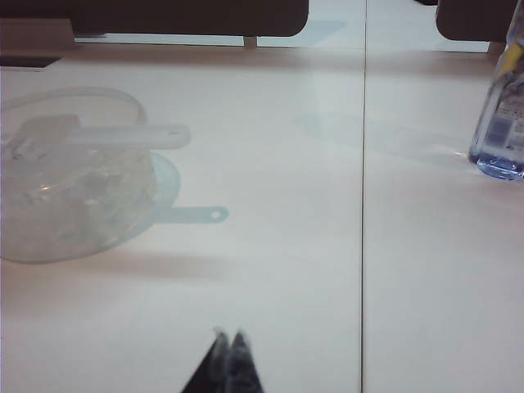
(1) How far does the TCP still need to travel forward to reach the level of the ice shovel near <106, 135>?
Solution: Something like 7.7 inches.
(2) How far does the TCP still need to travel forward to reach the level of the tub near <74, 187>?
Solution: Something like 6.2 inches.
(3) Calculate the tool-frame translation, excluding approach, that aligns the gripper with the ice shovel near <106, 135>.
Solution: You'd move 4.5 inches to the left and 1.0 inches down.
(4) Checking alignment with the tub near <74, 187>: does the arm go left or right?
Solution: It's left for the tub near <74, 187>.
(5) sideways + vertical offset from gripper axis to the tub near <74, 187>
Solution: The in-plane displacement from the gripper axis to the tub near <74, 187> amounts to 5.0 inches to the left and 1.9 inches down.
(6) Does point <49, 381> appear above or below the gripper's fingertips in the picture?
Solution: In the picture, point <49, 381> is below the gripper's fingertips.
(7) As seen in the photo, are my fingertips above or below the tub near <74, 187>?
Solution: The fingertips appear below the tub near <74, 187> in the photo.
